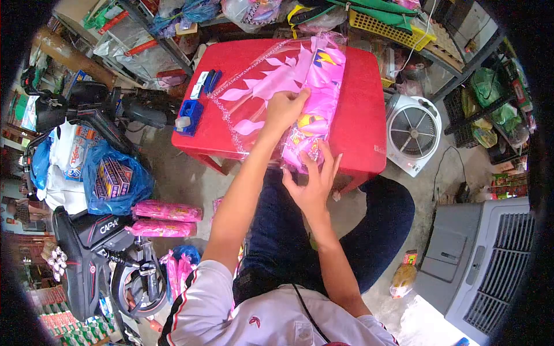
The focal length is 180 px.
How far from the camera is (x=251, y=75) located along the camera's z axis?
483 millimetres

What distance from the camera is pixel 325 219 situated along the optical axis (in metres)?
0.39

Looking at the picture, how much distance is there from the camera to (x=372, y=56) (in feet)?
1.39

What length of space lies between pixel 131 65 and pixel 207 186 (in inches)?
45.93

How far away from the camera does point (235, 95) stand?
46.9cm

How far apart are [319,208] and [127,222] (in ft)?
2.68

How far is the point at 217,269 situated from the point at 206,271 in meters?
0.02

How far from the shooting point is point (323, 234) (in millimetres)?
368

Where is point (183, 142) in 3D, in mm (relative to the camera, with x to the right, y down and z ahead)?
(-262, -94, 486)

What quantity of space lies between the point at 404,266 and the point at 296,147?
3.309 ft

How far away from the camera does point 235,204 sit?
335mm

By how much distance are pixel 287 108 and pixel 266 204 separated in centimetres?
36.8

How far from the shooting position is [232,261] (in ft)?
1.06

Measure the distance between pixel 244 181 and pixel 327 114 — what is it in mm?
234

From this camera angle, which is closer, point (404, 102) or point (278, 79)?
point (278, 79)

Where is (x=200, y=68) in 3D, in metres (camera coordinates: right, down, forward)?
(-0.239, -0.361, 0.496)

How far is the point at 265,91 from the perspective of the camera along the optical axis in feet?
1.42

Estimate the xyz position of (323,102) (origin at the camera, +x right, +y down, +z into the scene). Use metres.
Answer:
(0.119, -0.162, 0.368)

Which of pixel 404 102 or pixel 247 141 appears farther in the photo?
pixel 404 102

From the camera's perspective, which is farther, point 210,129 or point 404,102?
point 404,102

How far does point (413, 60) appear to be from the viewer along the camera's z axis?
1.791 ft
